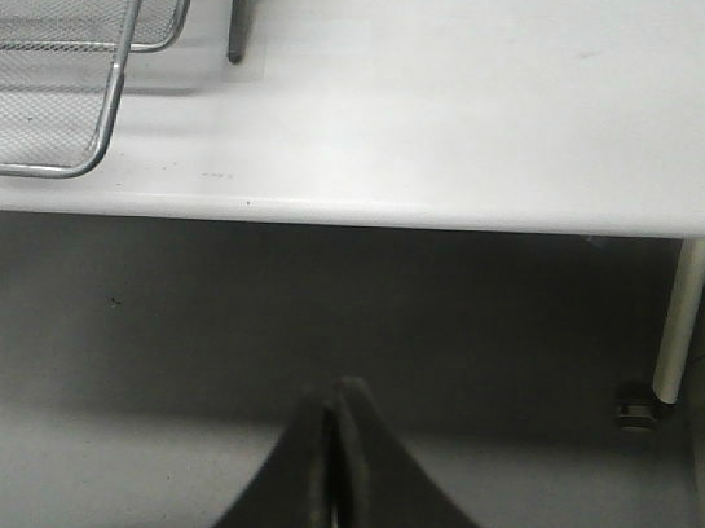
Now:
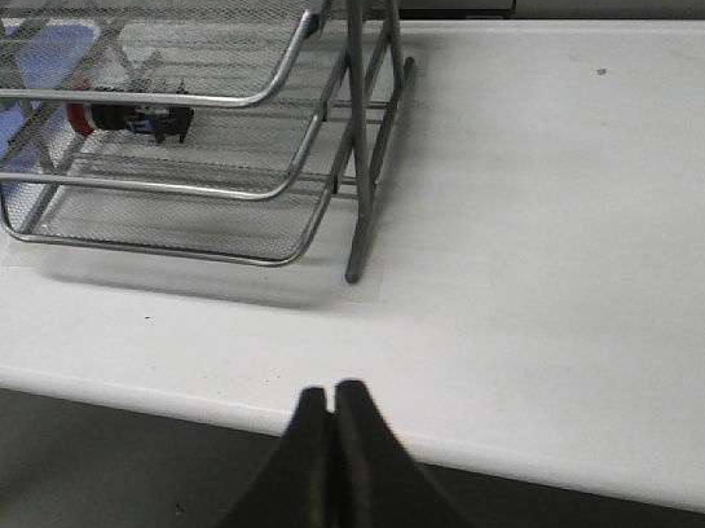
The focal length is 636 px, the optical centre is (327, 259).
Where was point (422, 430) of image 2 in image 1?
[309, 195]
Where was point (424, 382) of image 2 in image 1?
[314, 152]
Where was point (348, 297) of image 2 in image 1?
[233, 77]
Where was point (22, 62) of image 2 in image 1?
out of view
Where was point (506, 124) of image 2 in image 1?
out of view
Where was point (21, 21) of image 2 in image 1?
out of view
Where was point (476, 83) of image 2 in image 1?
out of view
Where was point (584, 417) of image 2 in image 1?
[455, 166]
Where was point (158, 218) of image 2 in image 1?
[17, 8]
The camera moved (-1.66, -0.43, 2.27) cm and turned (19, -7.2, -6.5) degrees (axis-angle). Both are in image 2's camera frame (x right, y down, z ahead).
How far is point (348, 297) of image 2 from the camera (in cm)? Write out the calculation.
In image 1: (233, 77)
Lens distortion: small
Without the rotation = (233, 77) rotated by (-19, 7.2, 6.5) degrees = (325, 289)
Parallax in x = 325 - 348 = -23 px
Pixels from centre = 325 - 327 = -2 px
Depth = (focal length · move right - pixels from centre · move ahead) / parallax = (636 · (-1.66) - (-2) · 2.27) / (-23) = (-1055.76 - (-4.54)) / (-23) = -1051.22 / (-23) = 45.7 cm
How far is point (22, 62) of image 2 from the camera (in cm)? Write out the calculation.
In image 1: out of view, so can't triangulate
Depth by eye ≈ 41.4 cm
